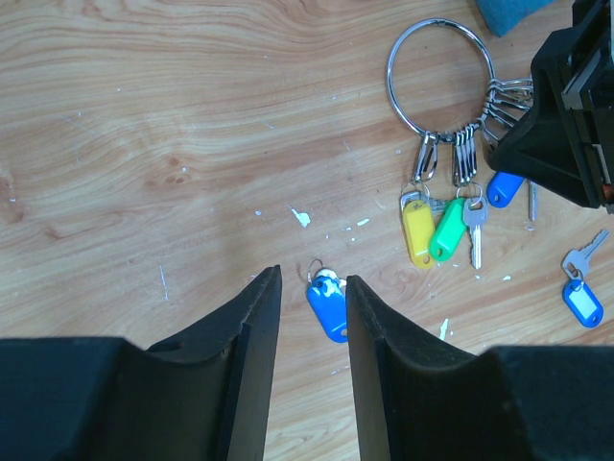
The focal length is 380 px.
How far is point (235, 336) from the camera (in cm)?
8.2
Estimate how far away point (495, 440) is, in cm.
3.4
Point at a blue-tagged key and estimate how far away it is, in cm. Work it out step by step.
Pixel: (578, 297)
Edge pixels: (571, 311), (594, 296)
Apparent size = sqrt((594 - 571)^2 + (311 - 296)^2) = 27 px
True size: about 2.3 cm
Depth = focal length * true size / apparent size = 380 * 2.3 / 27 = 32.4 cm
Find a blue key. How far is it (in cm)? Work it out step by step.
Pixel: (324, 295)
Edge pixels: (319, 275), (340, 342)
Apparent size = sqrt((340 - 319)^2 + (342 - 275)^2) = 70 px
True size: about 4.9 cm
Depth = focal length * true size / apparent size = 380 * 4.9 / 70 = 26.6 cm
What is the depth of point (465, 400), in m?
0.04
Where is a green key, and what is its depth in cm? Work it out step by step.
Pixel: (451, 230)
Edge pixels: (436, 259), (464, 204)
Apparent size = sqrt((464 - 436)^2 + (259 - 204)^2) = 62 px
True size: about 4.4 cm
Depth = focal length * true size / apparent size = 380 * 4.4 / 62 = 27.0 cm
